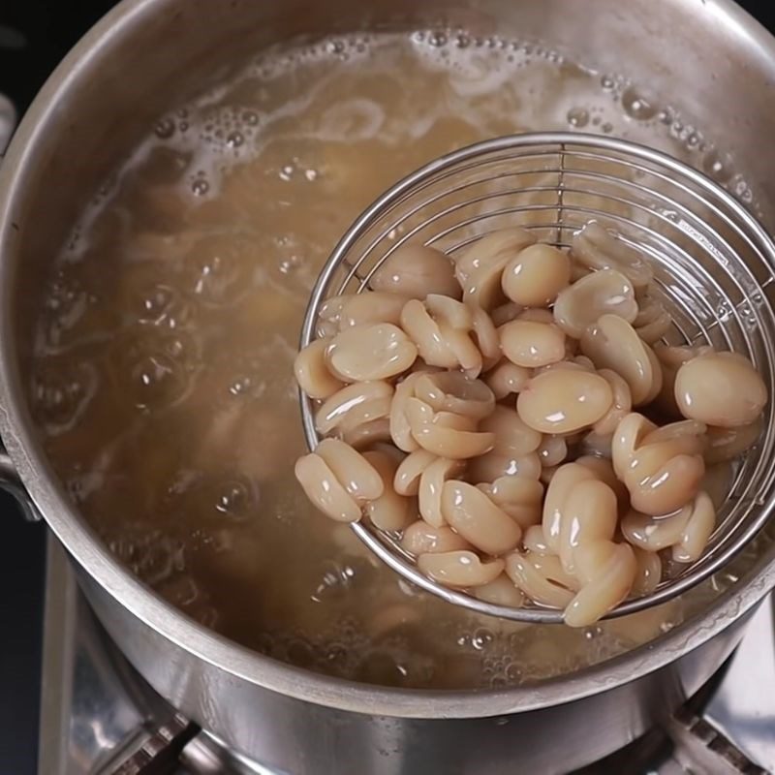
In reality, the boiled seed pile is 4.9 inches wide.
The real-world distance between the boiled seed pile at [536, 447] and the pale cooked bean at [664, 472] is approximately 1.6 inches.
